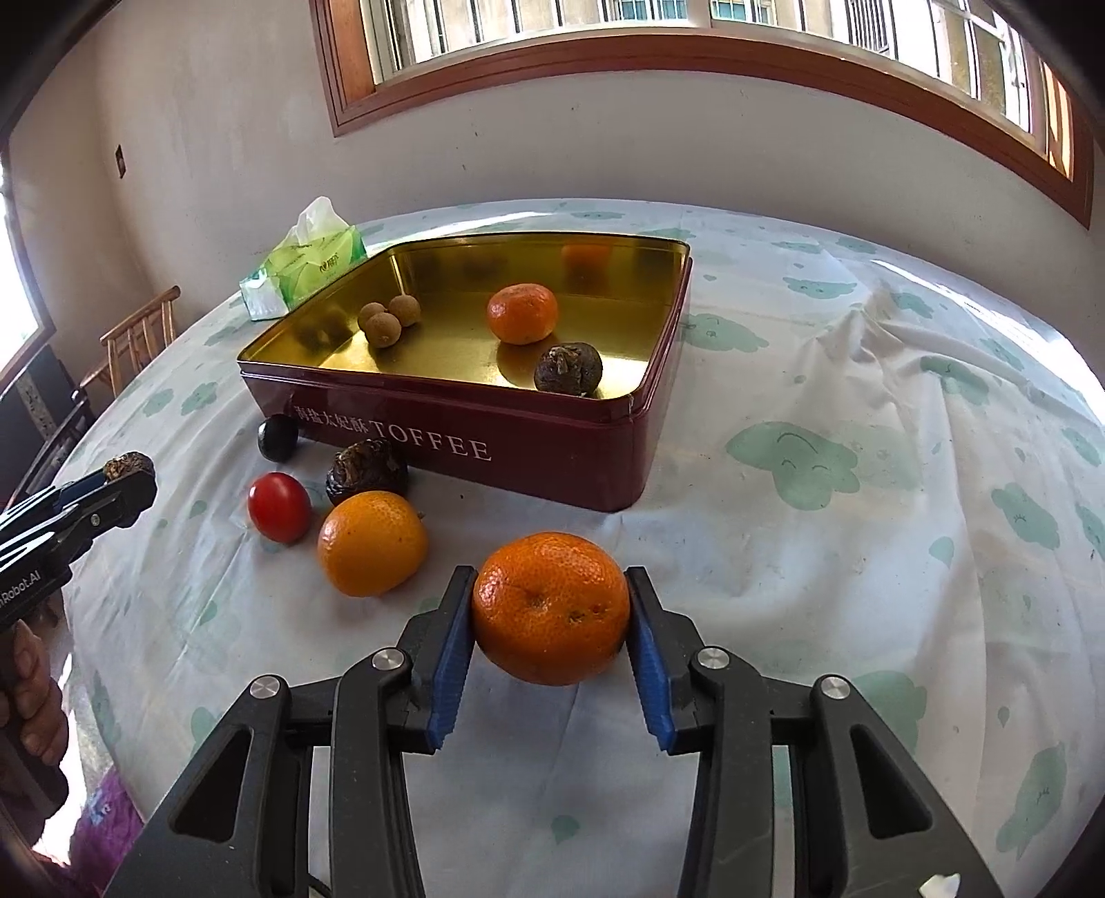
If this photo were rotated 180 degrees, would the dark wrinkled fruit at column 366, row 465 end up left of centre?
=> no
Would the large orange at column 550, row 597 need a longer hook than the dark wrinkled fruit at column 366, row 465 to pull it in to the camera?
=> no
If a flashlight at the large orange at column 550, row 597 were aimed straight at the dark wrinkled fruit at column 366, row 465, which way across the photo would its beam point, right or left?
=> left
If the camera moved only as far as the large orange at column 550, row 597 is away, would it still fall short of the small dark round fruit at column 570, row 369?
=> yes
